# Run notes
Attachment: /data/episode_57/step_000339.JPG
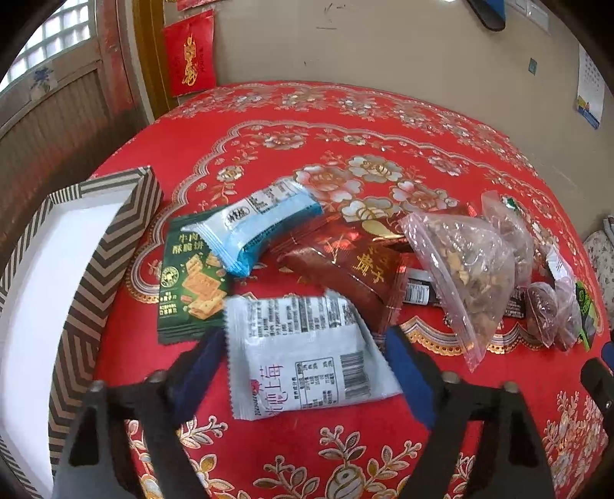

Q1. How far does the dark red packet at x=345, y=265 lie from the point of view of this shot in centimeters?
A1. 11.0 centimeters

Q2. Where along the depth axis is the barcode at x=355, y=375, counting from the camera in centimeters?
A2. 9.5 centimeters

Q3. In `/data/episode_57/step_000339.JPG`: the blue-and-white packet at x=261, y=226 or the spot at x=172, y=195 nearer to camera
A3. The blue-and-white packet at x=261, y=226

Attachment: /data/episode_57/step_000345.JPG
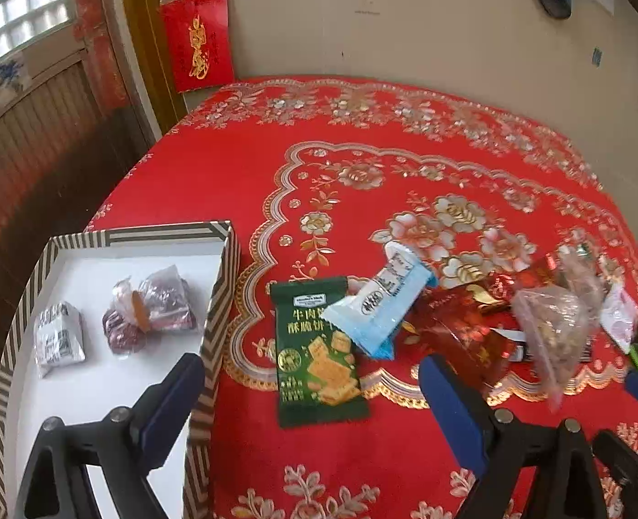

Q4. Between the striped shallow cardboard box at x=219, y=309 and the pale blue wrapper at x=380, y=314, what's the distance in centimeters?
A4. 9.6 centimeters

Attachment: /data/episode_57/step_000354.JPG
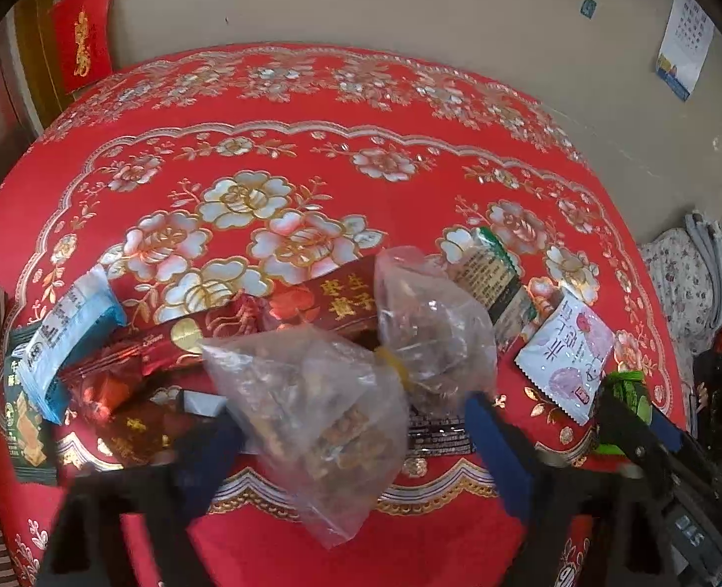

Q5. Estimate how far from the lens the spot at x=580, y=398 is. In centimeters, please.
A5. 13.6 centimeters

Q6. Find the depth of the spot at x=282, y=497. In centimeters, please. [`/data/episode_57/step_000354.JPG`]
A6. 10.4 centimeters

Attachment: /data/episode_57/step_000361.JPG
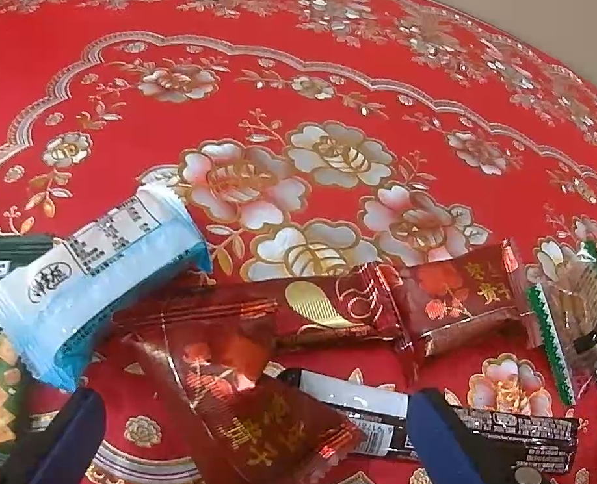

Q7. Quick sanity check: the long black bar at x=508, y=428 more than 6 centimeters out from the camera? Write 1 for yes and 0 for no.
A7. 1

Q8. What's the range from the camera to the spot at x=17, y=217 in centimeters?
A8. 14.7 centimeters

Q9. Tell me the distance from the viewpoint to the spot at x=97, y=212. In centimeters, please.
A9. 15.7 centimeters

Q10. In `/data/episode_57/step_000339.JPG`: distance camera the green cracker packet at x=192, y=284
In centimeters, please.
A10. 12.7 centimeters

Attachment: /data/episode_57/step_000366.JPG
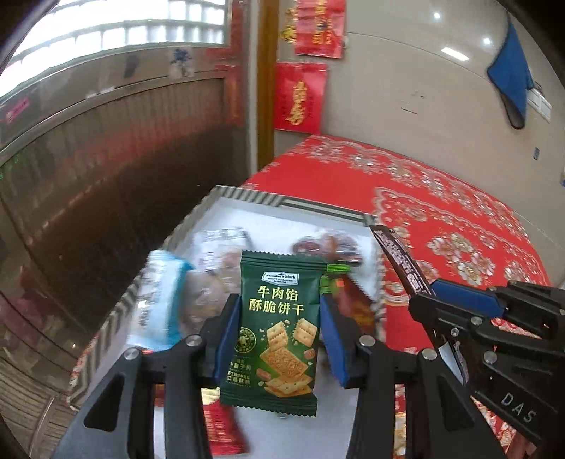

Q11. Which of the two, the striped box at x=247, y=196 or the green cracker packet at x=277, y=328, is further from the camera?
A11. The striped box

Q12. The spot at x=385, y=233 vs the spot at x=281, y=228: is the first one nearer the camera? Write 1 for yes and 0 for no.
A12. 1

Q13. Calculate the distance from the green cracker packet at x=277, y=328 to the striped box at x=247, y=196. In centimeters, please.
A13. 21.6 centimeters

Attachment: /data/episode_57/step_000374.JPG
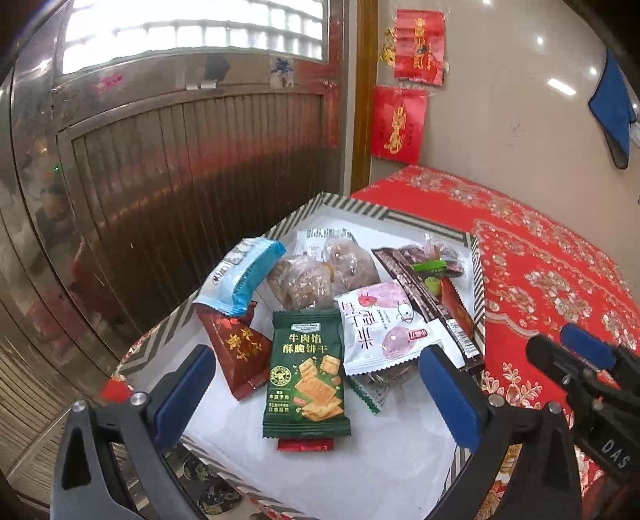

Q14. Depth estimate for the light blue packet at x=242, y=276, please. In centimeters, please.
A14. 16.6 centimeters

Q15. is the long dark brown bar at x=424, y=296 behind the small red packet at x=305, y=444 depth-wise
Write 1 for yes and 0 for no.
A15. 1

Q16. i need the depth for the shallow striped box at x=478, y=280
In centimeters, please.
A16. 21.0 centimeters

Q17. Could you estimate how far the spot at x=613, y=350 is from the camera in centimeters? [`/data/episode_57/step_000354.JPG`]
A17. 17.2 centimeters

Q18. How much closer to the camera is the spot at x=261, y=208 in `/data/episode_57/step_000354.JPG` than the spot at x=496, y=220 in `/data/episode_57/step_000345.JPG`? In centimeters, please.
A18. 6.8 centimeters

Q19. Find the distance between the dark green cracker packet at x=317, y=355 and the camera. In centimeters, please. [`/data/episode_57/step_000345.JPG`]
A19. 15.8 centimeters

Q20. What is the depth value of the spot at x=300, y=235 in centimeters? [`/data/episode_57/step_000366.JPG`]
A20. 27.3 centimeters

